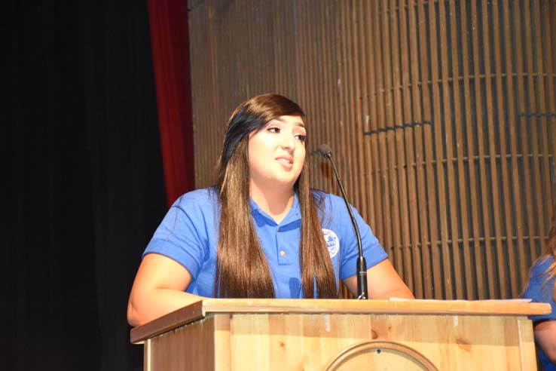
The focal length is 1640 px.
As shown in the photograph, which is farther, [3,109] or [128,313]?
[3,109]

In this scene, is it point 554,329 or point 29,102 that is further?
point 29,102

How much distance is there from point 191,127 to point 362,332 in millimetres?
9352

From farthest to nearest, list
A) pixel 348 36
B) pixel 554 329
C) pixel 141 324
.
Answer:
pixel 348 36, pixel 554 329, pixel 141 324

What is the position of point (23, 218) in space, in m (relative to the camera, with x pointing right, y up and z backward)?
(-1.72, -0.22, -11.07)

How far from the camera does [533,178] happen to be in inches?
344

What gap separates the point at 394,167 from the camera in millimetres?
9153

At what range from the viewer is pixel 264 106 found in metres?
5.49

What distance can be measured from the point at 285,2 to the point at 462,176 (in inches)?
112

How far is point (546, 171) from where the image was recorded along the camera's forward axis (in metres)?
8.73

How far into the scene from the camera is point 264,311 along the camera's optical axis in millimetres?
3677

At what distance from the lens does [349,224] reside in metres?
5.82

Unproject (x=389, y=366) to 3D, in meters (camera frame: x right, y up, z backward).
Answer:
(0.26, -0.42, -3.84)

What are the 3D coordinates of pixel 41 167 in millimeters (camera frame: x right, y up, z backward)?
(-1625, 122, -11262)

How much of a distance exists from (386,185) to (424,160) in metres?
0.32

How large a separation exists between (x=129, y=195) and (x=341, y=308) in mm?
8193

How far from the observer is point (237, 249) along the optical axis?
17.0ft

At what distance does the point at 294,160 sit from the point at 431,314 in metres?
1.66

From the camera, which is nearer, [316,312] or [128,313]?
[316,312]

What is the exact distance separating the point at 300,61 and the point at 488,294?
8.86 feet

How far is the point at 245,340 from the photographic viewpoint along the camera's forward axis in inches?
144

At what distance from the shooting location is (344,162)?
9.75 metres

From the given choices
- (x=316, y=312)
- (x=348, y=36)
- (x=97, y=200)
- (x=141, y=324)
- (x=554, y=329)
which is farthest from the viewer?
(x=97, y=200)
